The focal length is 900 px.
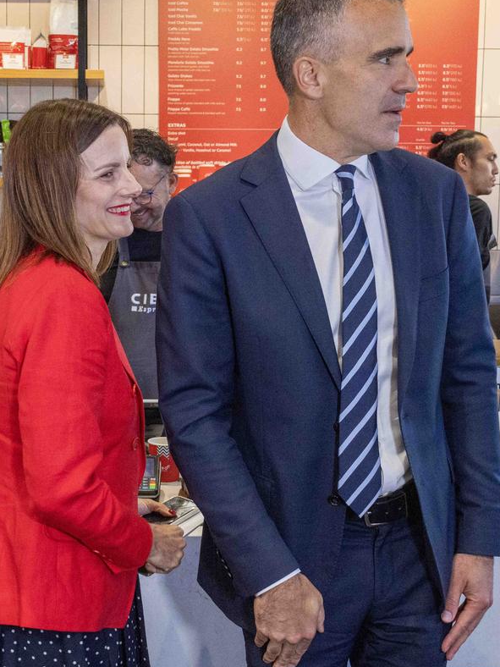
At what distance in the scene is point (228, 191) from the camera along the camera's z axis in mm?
1438

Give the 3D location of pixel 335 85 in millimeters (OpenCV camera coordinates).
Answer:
(135, -393, 1434)

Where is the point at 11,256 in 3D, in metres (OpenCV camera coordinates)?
(-0.39, -0.13, 1.48)

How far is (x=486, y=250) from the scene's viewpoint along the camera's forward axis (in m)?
4.37

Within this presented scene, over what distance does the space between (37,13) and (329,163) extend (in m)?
3.74

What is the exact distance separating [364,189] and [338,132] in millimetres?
114

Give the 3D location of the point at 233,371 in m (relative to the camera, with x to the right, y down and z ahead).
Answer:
(-0.03, 0.06, 1.45)

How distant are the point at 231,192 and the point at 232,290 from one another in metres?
0.17

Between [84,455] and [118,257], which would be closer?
[84,455]

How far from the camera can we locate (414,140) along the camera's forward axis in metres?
4.84

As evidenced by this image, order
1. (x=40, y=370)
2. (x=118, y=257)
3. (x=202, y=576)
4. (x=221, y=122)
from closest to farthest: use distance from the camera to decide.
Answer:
(x=40, y=370)
(x=202, y=576)
(x=118, y=257)
(x=221, y=122)

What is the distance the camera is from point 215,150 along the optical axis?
478 centimetres

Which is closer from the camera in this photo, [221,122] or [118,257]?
[118,257]

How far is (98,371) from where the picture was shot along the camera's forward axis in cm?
137

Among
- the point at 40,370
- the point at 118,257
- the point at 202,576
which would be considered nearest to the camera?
the point at 40,370

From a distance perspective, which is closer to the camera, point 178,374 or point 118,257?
point 178,374

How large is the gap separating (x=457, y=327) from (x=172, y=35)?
3.62 metres

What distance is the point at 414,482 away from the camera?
4.75ft

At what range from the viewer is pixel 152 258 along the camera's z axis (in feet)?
10.1

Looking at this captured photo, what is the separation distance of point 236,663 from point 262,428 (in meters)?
0.86

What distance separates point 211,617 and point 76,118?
1.13m

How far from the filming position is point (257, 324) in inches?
54.2

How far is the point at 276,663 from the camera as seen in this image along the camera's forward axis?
55.2 inches
